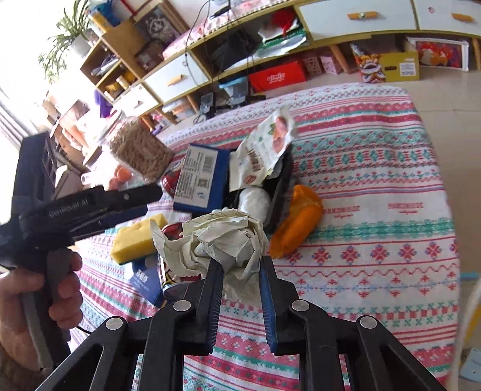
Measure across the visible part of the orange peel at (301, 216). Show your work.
Actual size ≈ 7.3 cm
Edges: (283, 257), (313, 190)
Size in the image = sqrt((313 - 283)^2 + (257 - 190)^2) = 73 px
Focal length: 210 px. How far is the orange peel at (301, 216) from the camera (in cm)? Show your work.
Distance = focal length * actual size / size in the image = 210 * 7.3 / 73 = 21.0 cm
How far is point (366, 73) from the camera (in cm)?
65.0
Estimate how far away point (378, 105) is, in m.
0.236
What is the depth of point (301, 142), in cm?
27.3
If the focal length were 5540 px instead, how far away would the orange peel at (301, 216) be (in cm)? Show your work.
Distance = focal length * actual size / size in the image = 5540 * 7.3 / 73 = 554.0 cm
